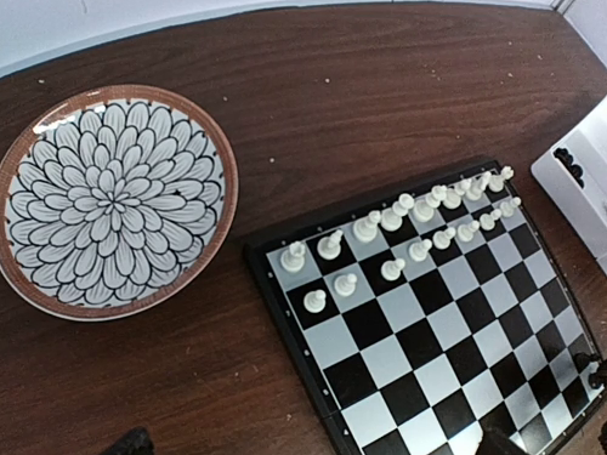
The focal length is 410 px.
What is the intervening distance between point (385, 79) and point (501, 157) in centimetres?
15.9

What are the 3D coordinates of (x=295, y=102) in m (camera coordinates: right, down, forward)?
(-0.008, -0.125, 0.397)

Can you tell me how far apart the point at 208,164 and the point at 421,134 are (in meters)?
0.225

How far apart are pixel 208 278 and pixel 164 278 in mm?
38

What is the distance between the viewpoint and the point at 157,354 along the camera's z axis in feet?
0.911

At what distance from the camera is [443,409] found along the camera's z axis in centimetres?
28.1

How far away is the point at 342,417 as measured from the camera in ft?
0.879

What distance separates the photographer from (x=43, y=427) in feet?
0.775

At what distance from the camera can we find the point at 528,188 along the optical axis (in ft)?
1.355

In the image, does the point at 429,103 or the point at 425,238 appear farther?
the point at 429,103

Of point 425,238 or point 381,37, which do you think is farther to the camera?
point 381,37

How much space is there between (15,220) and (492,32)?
2.149ft

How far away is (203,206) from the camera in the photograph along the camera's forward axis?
312mm

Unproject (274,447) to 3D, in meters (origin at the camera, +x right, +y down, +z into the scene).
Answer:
(-0.021, 0.158, 0.265)

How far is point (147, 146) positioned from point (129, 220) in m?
0.071

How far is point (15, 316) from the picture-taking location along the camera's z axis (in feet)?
0.868

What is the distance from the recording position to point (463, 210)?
0.359m

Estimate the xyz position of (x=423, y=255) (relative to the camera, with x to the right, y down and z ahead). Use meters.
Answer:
(0.099, 0.023, 0.329)

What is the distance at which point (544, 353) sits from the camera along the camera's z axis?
315mm

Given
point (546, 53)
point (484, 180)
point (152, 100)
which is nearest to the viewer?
point (152, 100)

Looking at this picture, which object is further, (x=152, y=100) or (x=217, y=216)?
(x=152, y=100)

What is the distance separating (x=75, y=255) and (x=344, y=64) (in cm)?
33.6

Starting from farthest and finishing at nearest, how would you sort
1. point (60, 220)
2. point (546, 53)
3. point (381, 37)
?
point (546, 53) > point (381, 37) > point (60, 220)
